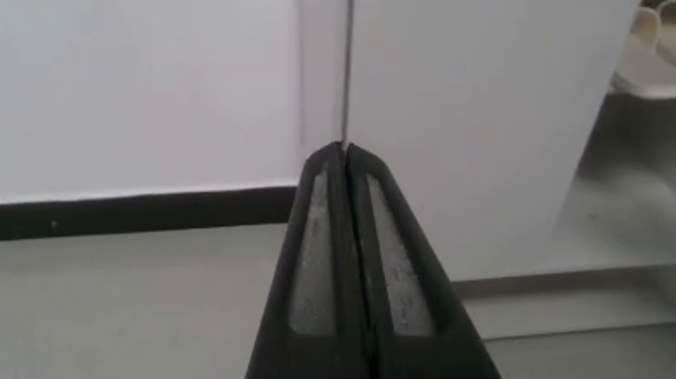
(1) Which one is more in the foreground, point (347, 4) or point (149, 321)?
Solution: point (347, 4)
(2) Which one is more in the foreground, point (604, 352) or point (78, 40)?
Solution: point (78, 40)
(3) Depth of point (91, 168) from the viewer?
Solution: 755 mm
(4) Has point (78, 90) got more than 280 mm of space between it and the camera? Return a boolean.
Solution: true
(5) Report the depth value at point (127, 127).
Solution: 728 mm
